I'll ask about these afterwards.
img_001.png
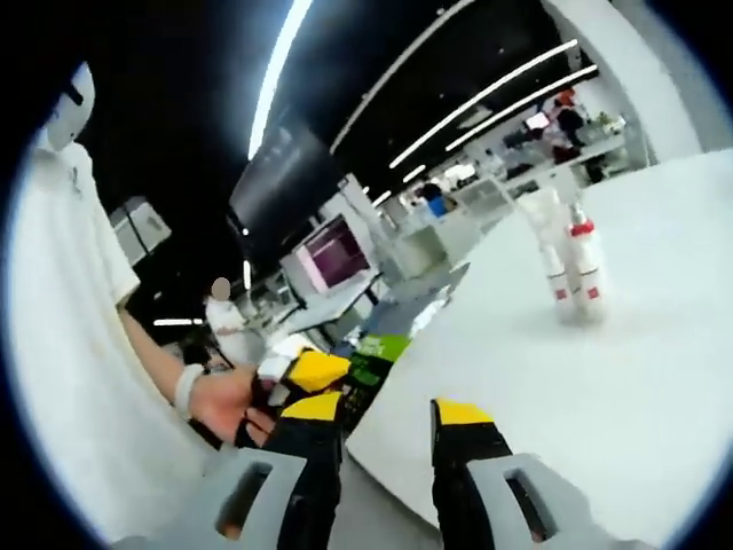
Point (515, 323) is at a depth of 36 centimetres.
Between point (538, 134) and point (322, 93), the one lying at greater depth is point (538, 134).
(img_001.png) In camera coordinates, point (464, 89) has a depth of 301 centimetres.
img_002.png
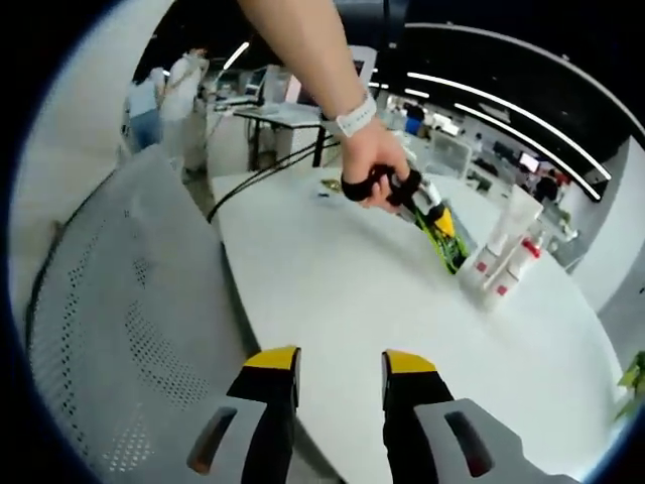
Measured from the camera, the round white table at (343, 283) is 27 centimetres away.
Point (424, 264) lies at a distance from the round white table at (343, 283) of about 16 centimetres.
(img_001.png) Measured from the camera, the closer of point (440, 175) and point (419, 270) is point (419, 270).
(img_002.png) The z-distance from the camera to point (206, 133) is 131 centimetres.
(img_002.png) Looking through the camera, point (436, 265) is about 34 centimetres away.
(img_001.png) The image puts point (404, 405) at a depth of 35 centimetres.
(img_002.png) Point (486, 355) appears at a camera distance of 21 centimetres.
